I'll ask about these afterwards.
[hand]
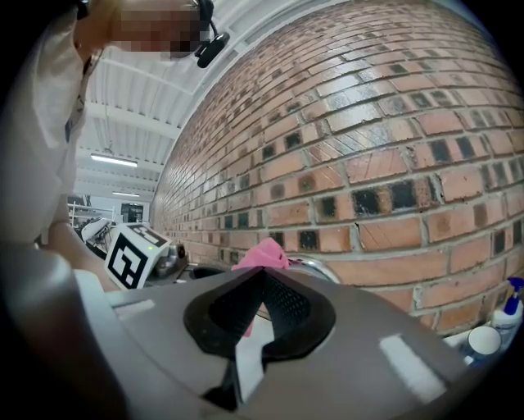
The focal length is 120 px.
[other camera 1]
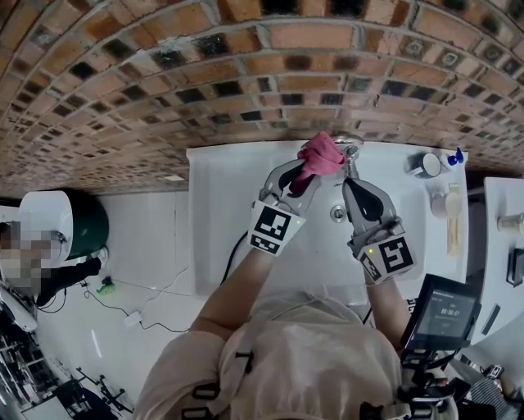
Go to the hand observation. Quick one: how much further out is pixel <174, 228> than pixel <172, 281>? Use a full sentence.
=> Seen from the camera, pixel <174, 228> lies further off than pixel <172, 281> by about 86.3 cm.
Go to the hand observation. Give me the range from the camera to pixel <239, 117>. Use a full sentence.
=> The camera sees pixel <239, 117> at a depth of 45.6 cm.
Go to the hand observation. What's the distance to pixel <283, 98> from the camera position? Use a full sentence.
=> The depth at pixel <283, 98> is 31.3 cm.
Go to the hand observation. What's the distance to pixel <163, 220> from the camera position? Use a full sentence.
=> Pixel <163, 220> is at a depth of 141.8 cm.
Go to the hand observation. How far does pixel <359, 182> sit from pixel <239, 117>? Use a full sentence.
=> The segment joining pixel <239, 117> and pixel <359, 182> has a length of 51.1 cm.
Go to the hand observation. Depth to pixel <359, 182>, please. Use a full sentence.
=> From the lens, pixel <359, 182> is about 18.8 cm away.
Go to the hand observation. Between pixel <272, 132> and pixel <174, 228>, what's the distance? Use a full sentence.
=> The distance from pixel <272, 132> to pixel <174, 228> is 112.6 cm.
